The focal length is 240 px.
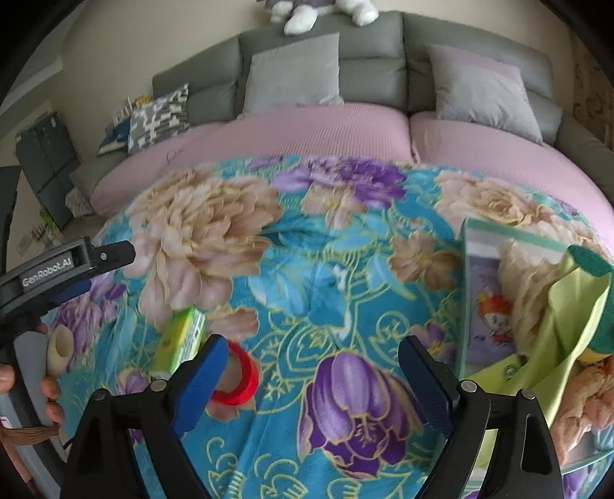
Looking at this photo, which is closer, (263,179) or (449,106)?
(263,179)

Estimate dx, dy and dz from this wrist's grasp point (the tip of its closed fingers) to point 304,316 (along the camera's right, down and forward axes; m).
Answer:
(-0.006, 0.001, 0.066)

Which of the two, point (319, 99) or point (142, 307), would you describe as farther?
point (319, 99)

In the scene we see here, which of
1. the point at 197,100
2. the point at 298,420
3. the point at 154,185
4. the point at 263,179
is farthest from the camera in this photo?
the point at 197,100

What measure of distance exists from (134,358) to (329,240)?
9.74 inches

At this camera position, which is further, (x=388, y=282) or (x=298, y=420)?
(x=388, y=282)

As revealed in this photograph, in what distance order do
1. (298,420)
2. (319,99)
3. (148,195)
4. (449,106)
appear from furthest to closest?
1. (319,99)
2. (449,106)
3. (148,195)
4. (298,420)

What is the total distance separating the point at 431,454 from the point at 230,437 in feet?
0.48

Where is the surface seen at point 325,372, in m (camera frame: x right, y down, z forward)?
(0.011, 0.075, 0.164)

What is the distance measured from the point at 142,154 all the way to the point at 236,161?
0.80 metres

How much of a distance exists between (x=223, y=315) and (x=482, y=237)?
27.0 centimetres

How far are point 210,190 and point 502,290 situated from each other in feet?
1.39

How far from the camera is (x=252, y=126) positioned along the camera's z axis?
0.60 m

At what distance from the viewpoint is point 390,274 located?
20.7 centimetres

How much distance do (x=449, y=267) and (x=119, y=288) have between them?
16.06 inches

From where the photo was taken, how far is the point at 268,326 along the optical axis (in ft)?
0.64

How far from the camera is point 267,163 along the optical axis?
1.306 ft

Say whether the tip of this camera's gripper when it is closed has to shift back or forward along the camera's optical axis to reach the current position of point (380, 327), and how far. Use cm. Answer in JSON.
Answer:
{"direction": "forward", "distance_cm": 4.9}

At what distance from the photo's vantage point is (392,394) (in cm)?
14.4

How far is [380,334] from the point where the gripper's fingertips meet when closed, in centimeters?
7.1

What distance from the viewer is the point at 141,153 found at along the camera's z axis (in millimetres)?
831

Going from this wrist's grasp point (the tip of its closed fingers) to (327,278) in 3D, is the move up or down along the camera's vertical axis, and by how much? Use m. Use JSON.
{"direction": "up", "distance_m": 0.030}

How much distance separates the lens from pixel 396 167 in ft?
1.08

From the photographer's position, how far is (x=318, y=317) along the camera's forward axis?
0.19 meters

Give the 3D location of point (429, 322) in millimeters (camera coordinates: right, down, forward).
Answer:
(97, 42, 172)

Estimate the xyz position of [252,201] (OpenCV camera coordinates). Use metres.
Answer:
(-0.084, -0.099, 0.320)

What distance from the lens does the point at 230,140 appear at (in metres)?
0.56
